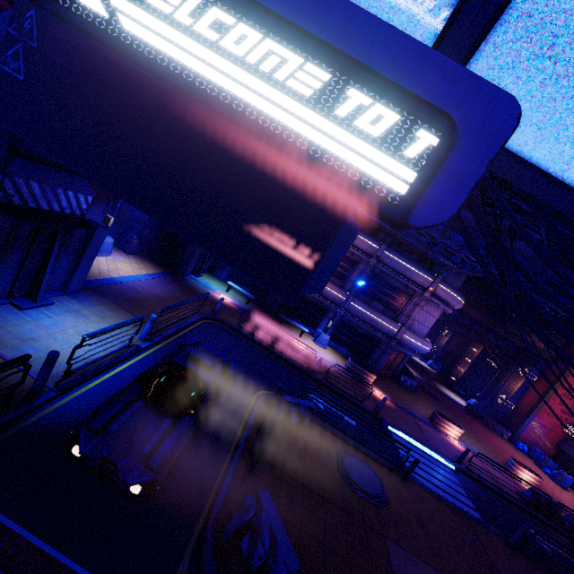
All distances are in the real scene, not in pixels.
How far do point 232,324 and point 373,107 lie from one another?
15963 mm

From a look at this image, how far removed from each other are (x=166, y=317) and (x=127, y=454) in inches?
323

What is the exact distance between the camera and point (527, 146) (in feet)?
12.1

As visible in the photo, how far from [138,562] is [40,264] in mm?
8381

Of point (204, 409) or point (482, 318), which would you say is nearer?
point (204, 409)

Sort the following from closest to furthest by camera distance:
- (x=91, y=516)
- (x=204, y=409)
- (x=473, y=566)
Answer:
(x=91, y=516), (x=204, y=409), (x=473, y=566)

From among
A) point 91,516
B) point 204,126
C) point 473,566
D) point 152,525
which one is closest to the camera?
point 204,126

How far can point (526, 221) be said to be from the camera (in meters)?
7.46

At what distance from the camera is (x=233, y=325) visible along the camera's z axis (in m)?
16.8

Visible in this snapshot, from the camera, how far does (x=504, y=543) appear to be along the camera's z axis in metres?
11.7

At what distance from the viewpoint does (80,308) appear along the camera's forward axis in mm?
10227

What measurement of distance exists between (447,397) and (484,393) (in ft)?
23.3

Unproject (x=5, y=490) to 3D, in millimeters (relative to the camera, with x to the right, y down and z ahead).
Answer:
(-4814, 3478, 4914)

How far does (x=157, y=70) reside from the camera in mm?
1792

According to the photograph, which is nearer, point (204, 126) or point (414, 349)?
point (204, 126)

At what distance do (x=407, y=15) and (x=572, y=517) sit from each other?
25.5 meters

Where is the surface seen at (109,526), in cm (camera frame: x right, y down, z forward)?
(-325, 438, 526)

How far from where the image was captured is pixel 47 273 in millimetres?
8906

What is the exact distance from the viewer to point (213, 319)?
16.4 metres

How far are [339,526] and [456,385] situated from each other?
39948 millimetres

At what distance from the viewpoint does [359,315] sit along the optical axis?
75.2 feet

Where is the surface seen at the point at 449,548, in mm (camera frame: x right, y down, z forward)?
(5419, 8704, 9555)

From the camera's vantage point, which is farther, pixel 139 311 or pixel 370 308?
pixel 370 308
